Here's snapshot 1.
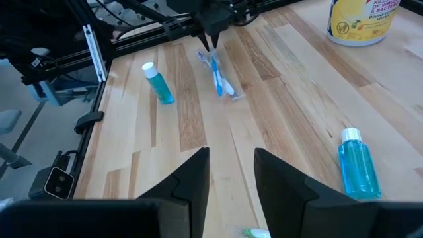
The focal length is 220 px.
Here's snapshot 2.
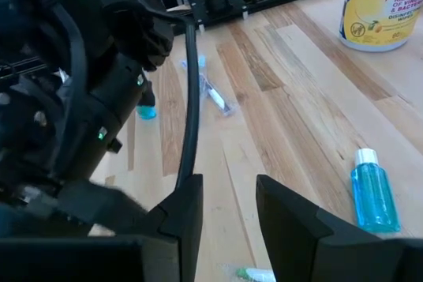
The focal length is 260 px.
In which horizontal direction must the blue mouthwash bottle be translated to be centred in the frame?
left
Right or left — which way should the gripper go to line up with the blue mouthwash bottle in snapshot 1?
right
